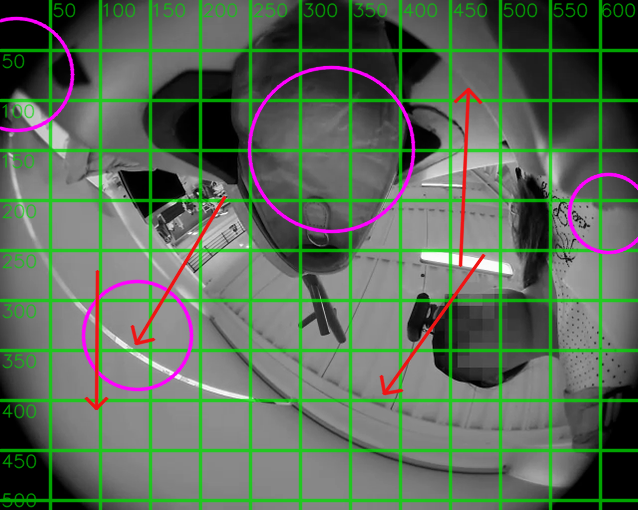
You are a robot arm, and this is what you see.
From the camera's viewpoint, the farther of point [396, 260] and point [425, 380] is point [396, 260].
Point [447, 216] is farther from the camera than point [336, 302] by 0.6 m.
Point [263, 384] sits 1.0 m from the camera.
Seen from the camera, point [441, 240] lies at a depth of 2.3 m.
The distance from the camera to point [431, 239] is 2.4 m.
